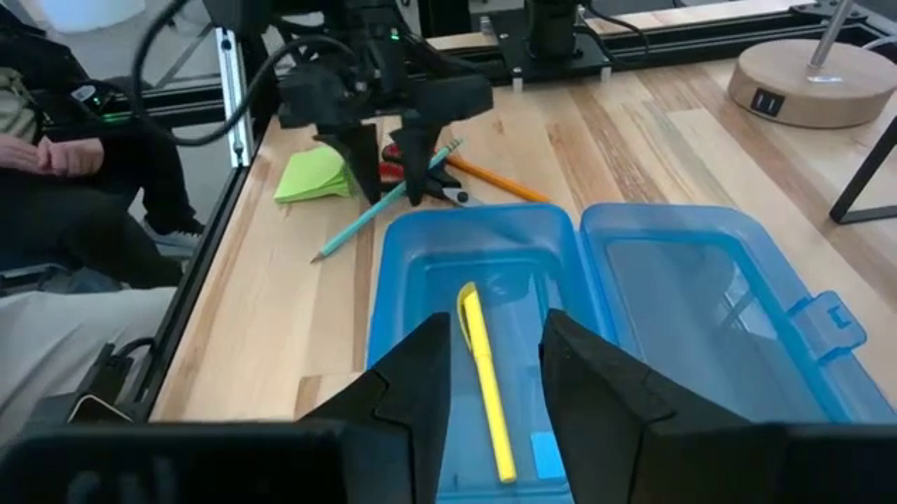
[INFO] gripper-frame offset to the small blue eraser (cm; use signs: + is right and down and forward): [4.1, 14.1, 10.0]
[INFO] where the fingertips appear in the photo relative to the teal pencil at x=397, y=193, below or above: below
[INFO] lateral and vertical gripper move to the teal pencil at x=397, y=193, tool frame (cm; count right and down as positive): [-6.6, 4.0]
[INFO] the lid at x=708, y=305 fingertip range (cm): 26.3
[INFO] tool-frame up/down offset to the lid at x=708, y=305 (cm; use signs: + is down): 8.7
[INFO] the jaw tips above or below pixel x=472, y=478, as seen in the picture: above
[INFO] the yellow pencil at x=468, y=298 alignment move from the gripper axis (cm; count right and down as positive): [-0.1, 8.5]
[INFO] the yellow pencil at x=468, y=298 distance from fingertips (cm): 21.1
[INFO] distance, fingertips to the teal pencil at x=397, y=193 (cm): 33.5
